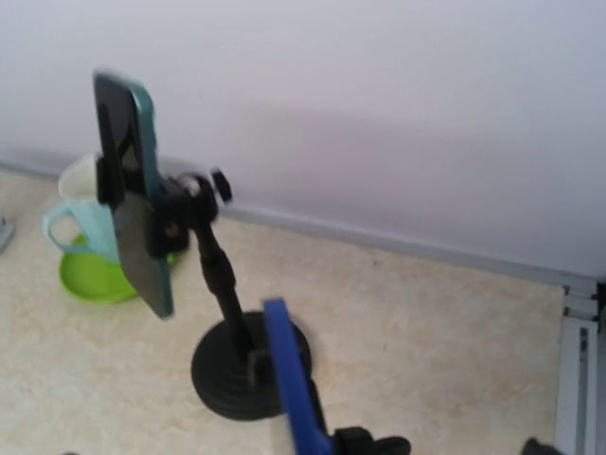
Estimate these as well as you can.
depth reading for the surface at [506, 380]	15.8 inches
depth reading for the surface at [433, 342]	17.4 inches
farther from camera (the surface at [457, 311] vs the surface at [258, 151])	the surface at [258, 151]
